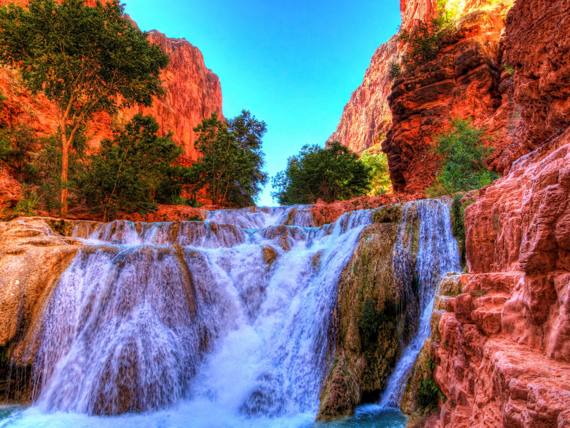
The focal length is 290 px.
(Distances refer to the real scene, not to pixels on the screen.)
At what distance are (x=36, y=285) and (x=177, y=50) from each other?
58.0 meters

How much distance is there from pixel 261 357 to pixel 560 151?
21.0ft

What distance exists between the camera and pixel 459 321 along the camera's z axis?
375cm

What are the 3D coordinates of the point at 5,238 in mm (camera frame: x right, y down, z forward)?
(-7810, 689, 7293)

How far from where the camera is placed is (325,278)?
26.4 feet

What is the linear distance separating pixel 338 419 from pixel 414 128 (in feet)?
64.1

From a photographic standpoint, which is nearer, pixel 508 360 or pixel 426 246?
pixel 508 360

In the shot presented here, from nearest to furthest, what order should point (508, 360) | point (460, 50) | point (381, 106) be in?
point (508, 360) → point (460, 50) → point (381, 106)

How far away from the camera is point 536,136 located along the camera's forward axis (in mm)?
4993

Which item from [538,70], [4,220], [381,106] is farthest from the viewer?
[381,106]

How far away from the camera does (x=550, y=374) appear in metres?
2.27

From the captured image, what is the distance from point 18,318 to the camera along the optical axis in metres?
5.94

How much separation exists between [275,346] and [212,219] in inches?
452

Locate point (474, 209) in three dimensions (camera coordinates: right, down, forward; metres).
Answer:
(3.07, -0.08, 5.23)

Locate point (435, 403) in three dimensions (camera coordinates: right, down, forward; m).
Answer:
(2.16, 2.78, 4.59)

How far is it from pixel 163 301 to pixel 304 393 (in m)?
3.84

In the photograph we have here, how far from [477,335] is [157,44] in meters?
19.1

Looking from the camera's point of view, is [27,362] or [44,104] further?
[44,104]

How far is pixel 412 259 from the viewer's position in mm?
7660

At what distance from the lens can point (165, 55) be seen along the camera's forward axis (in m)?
16.3

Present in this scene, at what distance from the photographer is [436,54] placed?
21.1m

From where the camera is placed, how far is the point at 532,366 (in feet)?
7.96

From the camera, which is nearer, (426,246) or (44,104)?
(426,246)
